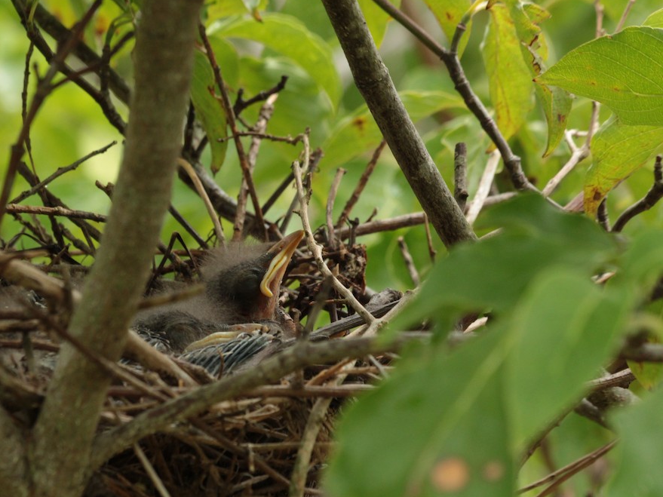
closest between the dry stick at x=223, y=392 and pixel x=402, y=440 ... pixel x=402, y=440
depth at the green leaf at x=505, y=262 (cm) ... 45.1
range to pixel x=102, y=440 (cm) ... 56.3
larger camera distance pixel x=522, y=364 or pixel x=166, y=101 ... pixel x=166, y=101
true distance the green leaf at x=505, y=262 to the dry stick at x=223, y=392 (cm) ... 13.2
